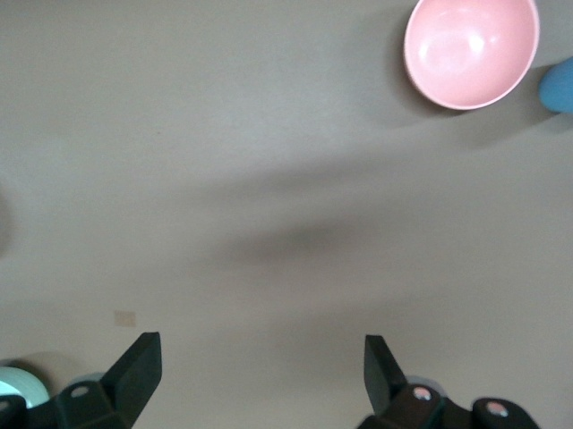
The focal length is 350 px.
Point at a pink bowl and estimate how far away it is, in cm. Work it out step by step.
Position in the image: (471, 48)
Endpoints: (403, 55), (534, 55)
Span in the image = 534 - 403 = 131 px
Actual span ≈ 13.4 cm
Depth = focal length · actual span / span in the image = 350 · 13.4 / 131 = 35.8 cm
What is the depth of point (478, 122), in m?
0.42
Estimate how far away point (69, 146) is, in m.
0.43
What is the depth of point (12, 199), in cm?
44.6
